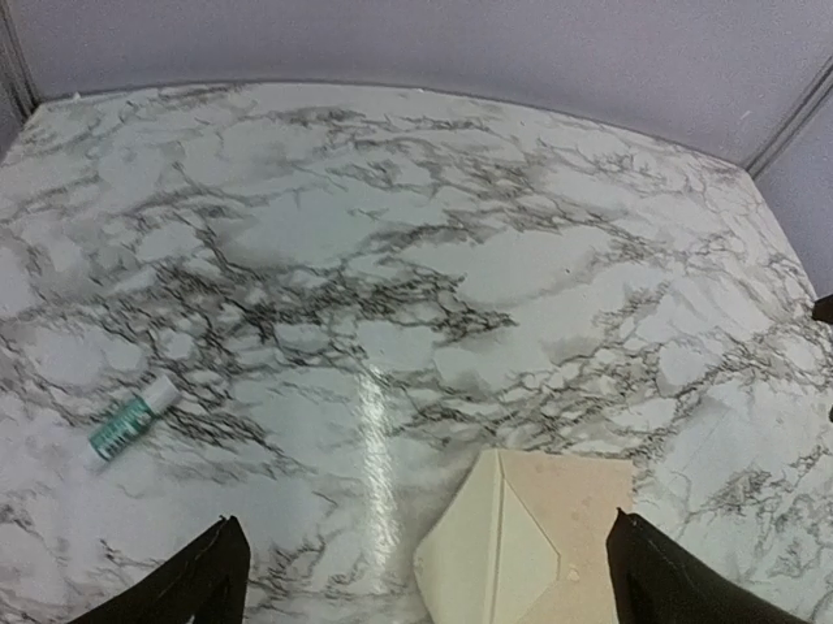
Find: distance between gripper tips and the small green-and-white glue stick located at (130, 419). 23.0 cm.
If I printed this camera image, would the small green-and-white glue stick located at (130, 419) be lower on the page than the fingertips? No.
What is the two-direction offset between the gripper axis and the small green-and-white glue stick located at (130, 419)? 18.6 cm left, 6.4 cm down.
